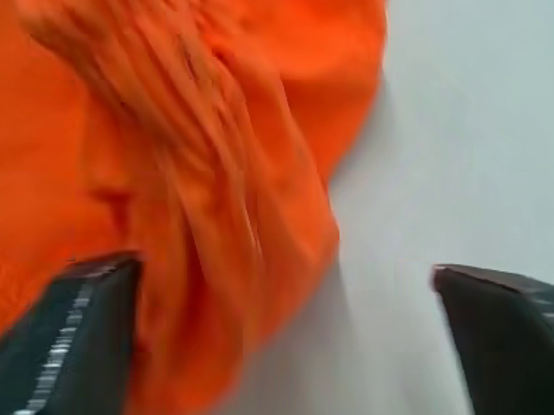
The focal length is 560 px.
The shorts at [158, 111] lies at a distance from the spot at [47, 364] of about 4.2 cm.
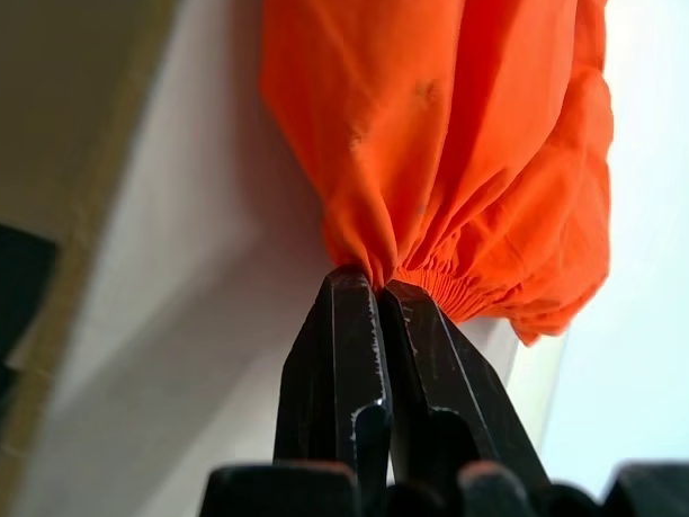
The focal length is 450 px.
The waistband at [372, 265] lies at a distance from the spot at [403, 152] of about 2.3 cm.
